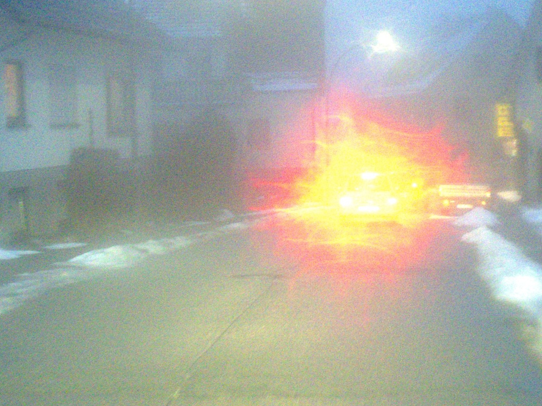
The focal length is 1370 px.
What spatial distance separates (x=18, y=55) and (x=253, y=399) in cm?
1770

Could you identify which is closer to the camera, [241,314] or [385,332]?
[385,332]

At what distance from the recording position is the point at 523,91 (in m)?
67.4

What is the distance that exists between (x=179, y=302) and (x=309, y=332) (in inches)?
114

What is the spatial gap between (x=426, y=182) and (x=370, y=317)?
35.9m

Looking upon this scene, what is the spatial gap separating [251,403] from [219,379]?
38.9 inches

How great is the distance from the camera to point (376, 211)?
36.2m

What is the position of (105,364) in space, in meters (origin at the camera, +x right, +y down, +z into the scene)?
(-1.29, 1.26, 10.71)

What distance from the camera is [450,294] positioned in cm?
1654

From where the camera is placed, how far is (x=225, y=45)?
183ft

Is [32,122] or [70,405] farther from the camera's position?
[32,122]

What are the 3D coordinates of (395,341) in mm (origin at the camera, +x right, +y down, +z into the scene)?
(1116, 1231, 12194)

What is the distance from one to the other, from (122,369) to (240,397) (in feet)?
4.99

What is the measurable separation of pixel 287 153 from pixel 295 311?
41.6 meters

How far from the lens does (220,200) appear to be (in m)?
36.2

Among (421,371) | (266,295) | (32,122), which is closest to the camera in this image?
(421,371)

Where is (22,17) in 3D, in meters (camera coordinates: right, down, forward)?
(-4.43, -3.29, 24.32)

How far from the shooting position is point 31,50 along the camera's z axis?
26.5 m

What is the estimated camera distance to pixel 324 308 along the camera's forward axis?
49.3ft

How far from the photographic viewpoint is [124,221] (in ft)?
95.3

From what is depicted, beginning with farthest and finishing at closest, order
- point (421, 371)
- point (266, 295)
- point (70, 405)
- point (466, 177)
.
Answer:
point (466, 177), point (266, 295), point (421, 371), point (70, 405)

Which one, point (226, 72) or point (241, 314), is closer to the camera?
point (241, 314)

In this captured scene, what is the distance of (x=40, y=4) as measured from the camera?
25405 mm
